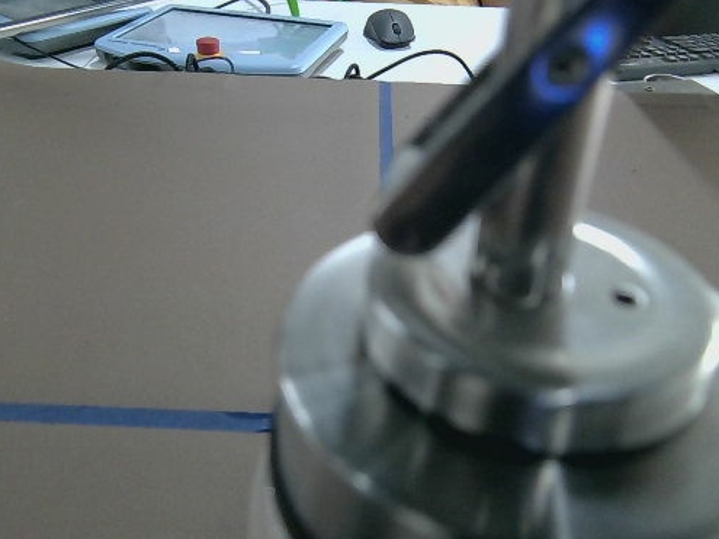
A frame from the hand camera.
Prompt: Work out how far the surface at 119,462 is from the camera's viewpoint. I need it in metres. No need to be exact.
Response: 0.25

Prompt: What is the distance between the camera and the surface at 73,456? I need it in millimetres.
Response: 252

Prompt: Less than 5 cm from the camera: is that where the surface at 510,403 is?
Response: no

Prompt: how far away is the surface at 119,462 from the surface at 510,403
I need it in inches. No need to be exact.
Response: 8

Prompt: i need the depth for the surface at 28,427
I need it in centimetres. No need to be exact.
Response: 26

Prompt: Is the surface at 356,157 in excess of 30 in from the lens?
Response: no

